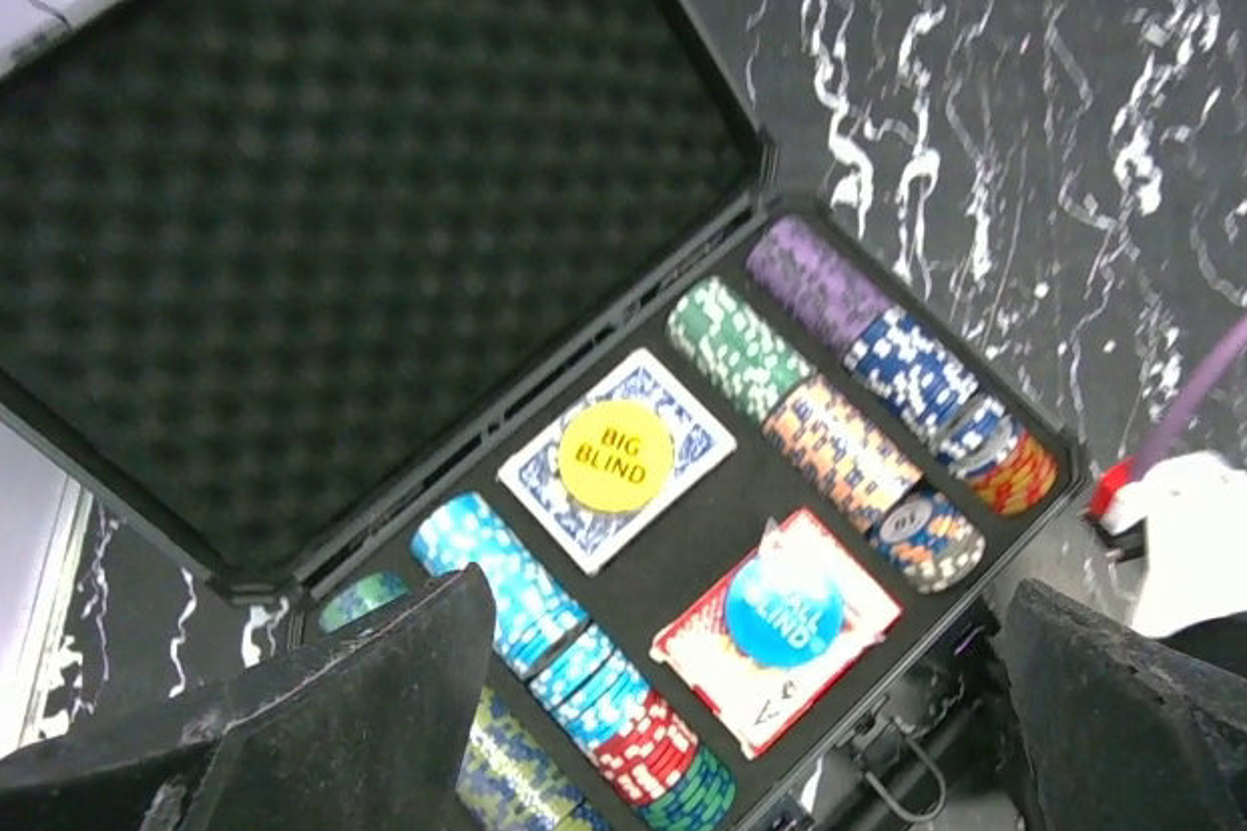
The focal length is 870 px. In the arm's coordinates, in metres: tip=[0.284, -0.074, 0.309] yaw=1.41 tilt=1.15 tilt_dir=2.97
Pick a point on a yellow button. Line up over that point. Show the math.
Yellow button: pixel (611, 458)
Going straight down, the gripper lands at: (728, 676)
Offset right in the picture ≈ -0.053 m
Offset up in the picture ≈ 0.093 m
Picture right, in the arm's axes = (cos(yaw), sin(yaw)) = (cos(1.41), sin(1.41)) = (0.160, 0.987)
Picture up, in the arm's axes = (-sin(yaw), cos(yaw)) = (-0.987, 0.160)
Move = offset right × picture right + offset up × picture up = -0.053 × (0.160, 0.987) + 0.093 × (-0.987, 0.160) = (-0.100, -0.037) m
Target = tip + move = (0.284, -0.074) + (-0.100, -0.037) = (0.184, -0.111) m
Distance to move = √((-0.100)² + (-0.037)²) = 0.107 m
Lined up to begin with (within 0.02 m)? 0.107 ≥ 0.02, so no
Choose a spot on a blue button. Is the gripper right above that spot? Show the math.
Blue button: pixel (784, 613)
Going straight down, the gripper lands at: (728, 676)
Offset right in the picture ≈ 0.023 m
Offset up in the picture ≈ 0.025 m
Picture right, in the arm's axes = (cos(yaw), sin(yaw)) = (cos(1.41), sin(1.41)) = (0.160, 0.987)
Picture up, in the arm's axes = (-sin(yaw), cos(yaw)) = (-0.987, 0.160)
Move = offset right × picture right + offset up × picture up = 0.023 × (0.160, 0.987) + 0.025 × (-0.987, 0.160) = (-0.021, 0.027) m
Target = tip + move = (0.284, -0.074) + (-0.021, 0.027) = (0.263, -0.047) m
Distance to move = √((-0.021)² + 0.027²) = 0.034 m
Lined up (within 0.02 m)? 0.034 ≥ 0.02, so no
